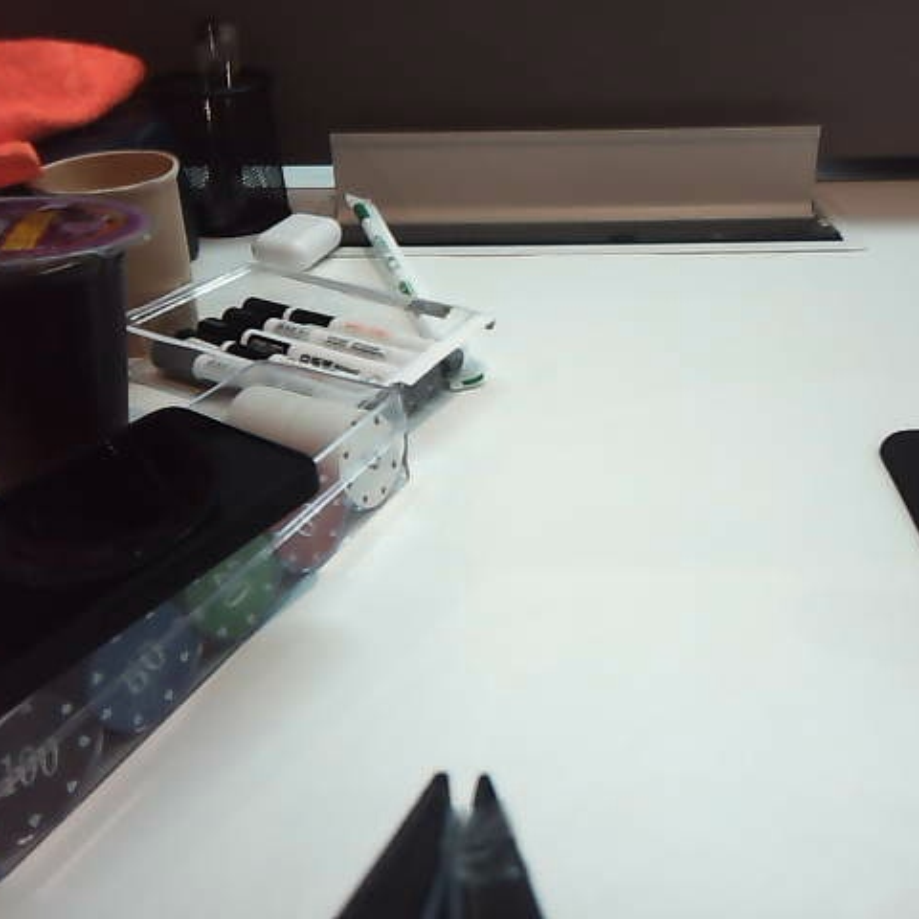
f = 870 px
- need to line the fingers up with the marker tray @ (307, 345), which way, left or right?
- left
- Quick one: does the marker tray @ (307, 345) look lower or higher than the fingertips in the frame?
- higher
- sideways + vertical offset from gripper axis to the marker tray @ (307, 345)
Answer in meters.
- 0.110 m to the left, 0.078 m down
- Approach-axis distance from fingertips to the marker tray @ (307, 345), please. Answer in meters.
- 0.336 m
